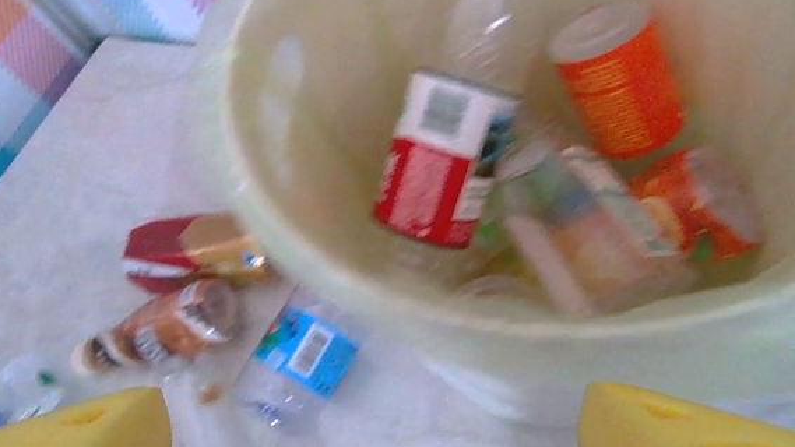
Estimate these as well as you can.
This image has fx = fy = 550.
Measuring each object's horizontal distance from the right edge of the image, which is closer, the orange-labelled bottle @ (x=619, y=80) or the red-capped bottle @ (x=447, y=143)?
the orange-labelled bottle
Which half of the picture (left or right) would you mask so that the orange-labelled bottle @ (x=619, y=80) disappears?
right
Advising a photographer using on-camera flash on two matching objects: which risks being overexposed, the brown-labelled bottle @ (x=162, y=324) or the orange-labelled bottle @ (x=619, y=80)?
the orange-labelled bottle
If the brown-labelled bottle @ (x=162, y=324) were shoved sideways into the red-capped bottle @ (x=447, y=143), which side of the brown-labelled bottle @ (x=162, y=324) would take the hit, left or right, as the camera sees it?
right
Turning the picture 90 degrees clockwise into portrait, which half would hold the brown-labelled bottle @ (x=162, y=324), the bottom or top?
top
